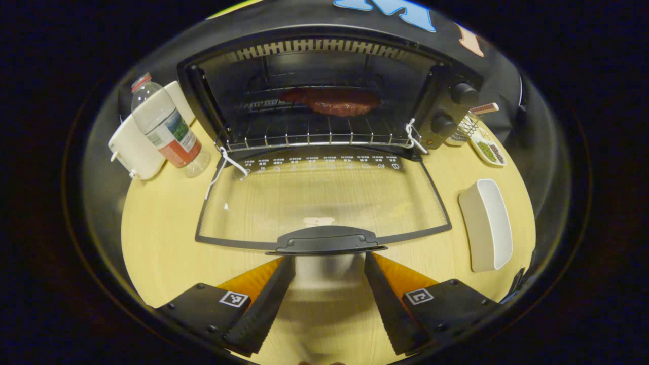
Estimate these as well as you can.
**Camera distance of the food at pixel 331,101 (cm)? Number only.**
17.5

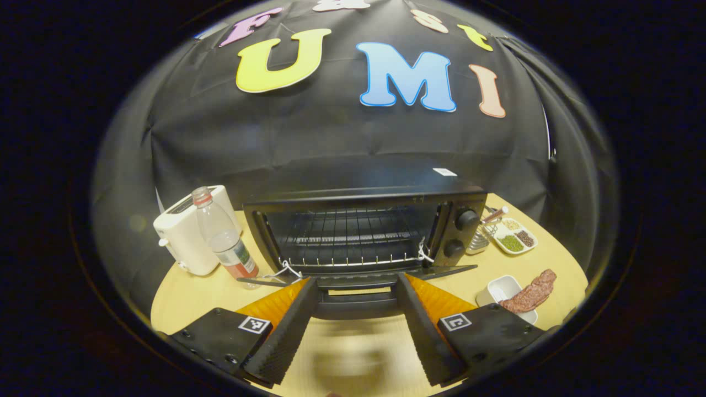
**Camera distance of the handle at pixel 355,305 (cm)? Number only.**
12.7

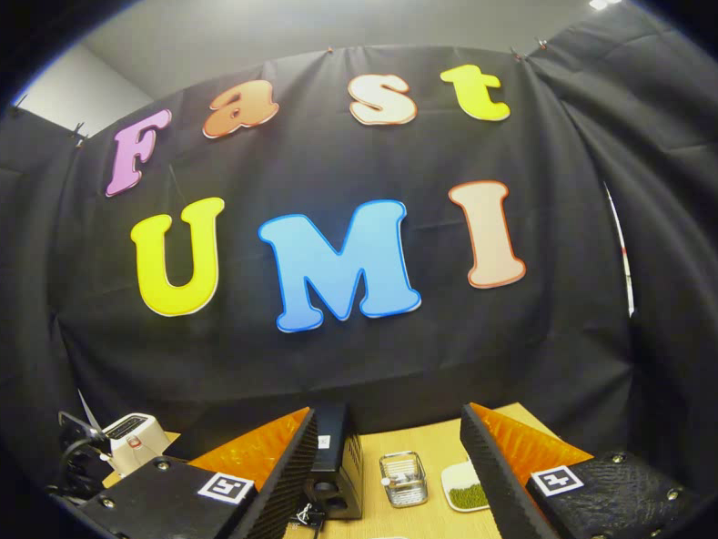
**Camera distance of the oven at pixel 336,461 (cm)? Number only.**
33.4

